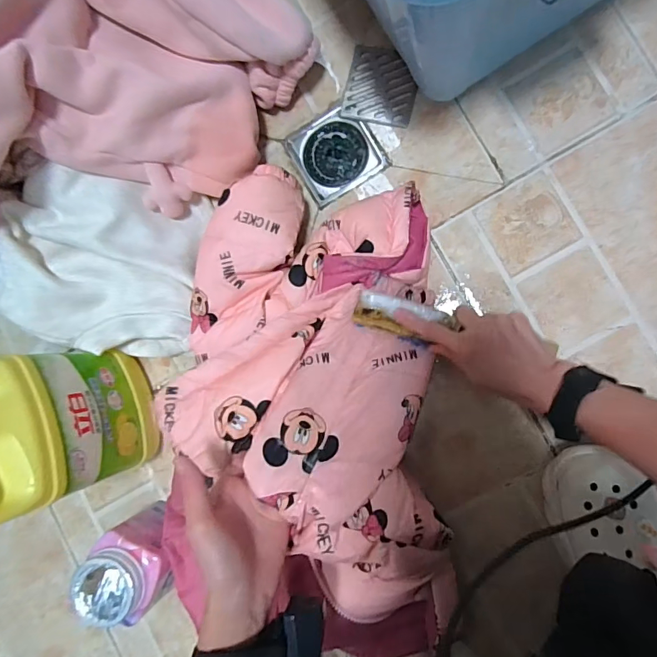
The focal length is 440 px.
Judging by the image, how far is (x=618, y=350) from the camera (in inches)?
18.00

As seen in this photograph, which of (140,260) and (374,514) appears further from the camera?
(140,260)

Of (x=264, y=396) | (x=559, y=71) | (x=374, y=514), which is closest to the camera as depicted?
(x=374, y=514)

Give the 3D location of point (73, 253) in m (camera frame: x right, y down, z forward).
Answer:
(-0.275, -0.082, 0.521)

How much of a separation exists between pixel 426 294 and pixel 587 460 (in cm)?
23.6

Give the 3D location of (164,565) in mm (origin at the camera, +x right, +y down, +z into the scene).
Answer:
(-175, 260, 505)

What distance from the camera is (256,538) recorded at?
1.201ft

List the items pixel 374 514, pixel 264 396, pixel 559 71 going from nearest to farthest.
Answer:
pixel 374 514 < pixel 264 396 < pixel 559 71

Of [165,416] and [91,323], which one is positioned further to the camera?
[91,323]

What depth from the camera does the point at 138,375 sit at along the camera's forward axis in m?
0.582

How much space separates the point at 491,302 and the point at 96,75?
474mm

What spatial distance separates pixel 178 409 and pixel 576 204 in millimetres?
481

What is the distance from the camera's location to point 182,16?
0.487 meters

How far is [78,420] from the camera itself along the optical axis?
46.7cm

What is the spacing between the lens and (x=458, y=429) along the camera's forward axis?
1.620 ft

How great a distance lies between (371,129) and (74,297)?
1.300ft

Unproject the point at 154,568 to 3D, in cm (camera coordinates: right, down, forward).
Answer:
(-18.0, 25.5, 49.1)

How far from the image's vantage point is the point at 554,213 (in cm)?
47.6

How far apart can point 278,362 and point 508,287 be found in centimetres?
27.3

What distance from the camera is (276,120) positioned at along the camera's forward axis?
571 millimetres

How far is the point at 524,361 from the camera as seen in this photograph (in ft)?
1.270

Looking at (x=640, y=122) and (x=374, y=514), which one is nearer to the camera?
(x=374, y=514)

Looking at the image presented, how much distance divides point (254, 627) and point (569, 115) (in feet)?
1.932
